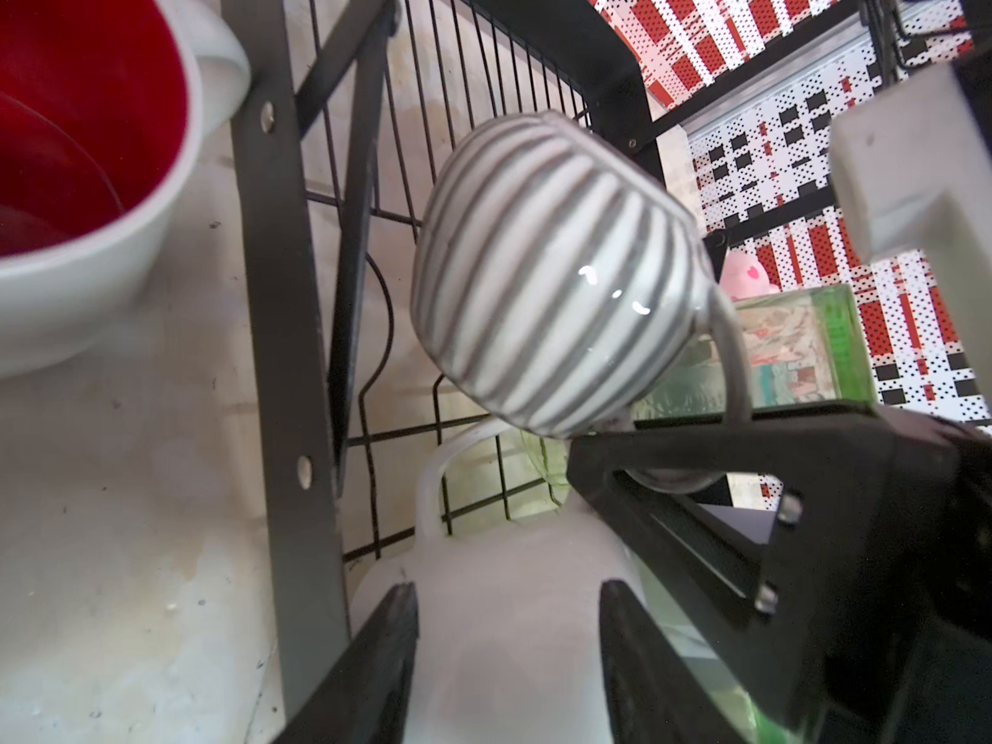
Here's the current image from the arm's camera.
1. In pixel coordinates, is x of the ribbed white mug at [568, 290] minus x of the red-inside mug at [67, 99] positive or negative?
Positive
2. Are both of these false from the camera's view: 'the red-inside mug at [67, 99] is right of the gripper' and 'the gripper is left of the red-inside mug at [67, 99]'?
Yes
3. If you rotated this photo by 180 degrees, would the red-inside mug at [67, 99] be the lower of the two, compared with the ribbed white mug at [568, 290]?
Yes
